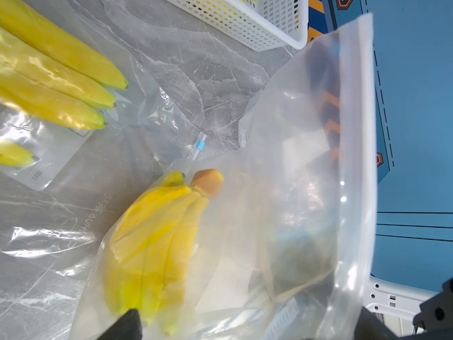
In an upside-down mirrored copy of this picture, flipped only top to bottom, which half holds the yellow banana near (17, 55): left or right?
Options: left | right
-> left
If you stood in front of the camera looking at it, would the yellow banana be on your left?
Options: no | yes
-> no
